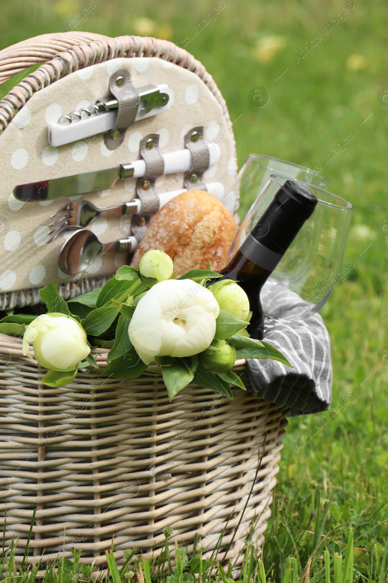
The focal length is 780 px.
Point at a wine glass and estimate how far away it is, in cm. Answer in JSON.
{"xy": [302, 253], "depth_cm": 83.9}
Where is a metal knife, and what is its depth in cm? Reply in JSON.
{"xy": [104, 176], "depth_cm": 83.5}
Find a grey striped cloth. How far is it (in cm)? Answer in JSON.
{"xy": [298, 353], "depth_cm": 76.1}
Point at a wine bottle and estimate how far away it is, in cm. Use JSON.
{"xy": [269, 245], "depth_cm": 75.4}
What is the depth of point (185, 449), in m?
0.731
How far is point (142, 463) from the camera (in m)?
0.712
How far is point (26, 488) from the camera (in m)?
0.703
